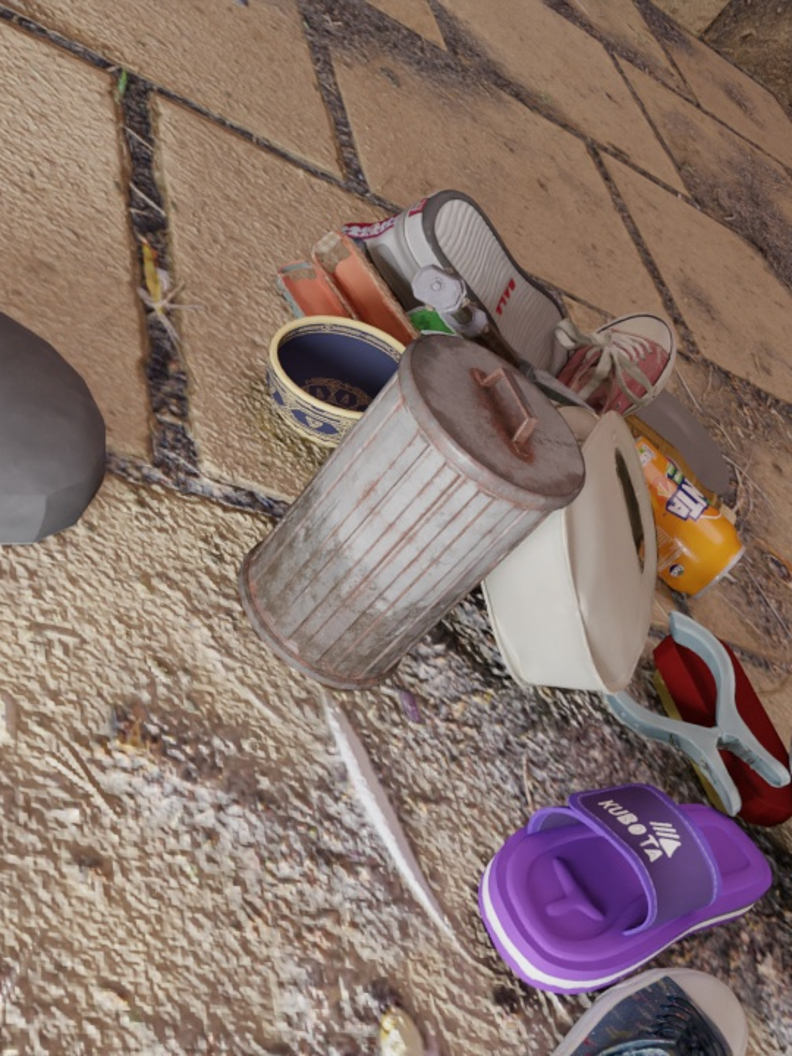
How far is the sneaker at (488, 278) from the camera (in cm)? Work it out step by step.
Edge pixels: (410, 207), (554, 377)
Physical size across the line of sight ~ 19.9 cm
Size in pixels = sqrt((554 - 410)**2 + (377 - 207)**2) = 223 px
Focal length ~ 1350 px
Depth = focal length * physical size / size in pixels = 1350 * 19.9 / 223 = 120.5 cm
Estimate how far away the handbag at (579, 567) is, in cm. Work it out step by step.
Edge pixels: (586, 409), (546, 687)
Physical size across the line of sight ~ 20.4 cm
Size in pixels = sqrt((586 - 546)**2 + (687 - 409)**2) = 281 px
Depth = focal length * physical size / size in pixels = 1350 * 20.4 / 281 = 98.0 cm
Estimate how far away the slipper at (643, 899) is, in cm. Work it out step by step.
Edge pixels: (496, 950), (736, 821)
Physical size across the line of sight ~ 17.3 cm
Size in pixels = sqrt((736 - 496)**2 + (950 - 821)**2) = 272 px
Depth = focal length * physical size / size in pixels = 1350 * 17.3 / 272 = 85.9 cm
